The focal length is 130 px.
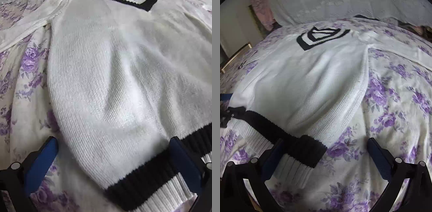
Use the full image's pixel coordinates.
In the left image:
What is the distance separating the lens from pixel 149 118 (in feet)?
0.374

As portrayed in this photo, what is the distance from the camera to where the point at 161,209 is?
0.075 m

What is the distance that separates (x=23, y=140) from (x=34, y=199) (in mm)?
60

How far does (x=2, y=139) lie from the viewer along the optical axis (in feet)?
0.396

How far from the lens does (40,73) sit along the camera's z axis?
14.8 cm

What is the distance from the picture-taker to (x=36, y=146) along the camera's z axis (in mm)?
110

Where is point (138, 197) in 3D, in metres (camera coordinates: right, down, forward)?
(0.024, 0.070, 0.082)

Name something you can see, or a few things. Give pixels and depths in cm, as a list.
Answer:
- white knit sweater [125, 71]: 13.4 cm
- white ribbed hem [172, 195]: 7.8 cm

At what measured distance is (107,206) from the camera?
8.5 centimetres

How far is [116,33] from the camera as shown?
0.160m

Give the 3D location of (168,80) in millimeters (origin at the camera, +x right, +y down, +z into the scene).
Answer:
(63, -26, 125)

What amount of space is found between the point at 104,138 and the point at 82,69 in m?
0.076

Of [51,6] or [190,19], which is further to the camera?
[51,6]

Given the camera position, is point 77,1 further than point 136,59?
Yes

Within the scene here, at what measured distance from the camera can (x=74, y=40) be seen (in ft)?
0.519

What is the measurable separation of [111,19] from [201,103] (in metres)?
0.170

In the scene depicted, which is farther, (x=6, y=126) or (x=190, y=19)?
(x=190, y=19)

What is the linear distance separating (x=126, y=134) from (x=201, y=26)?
0.227 meters
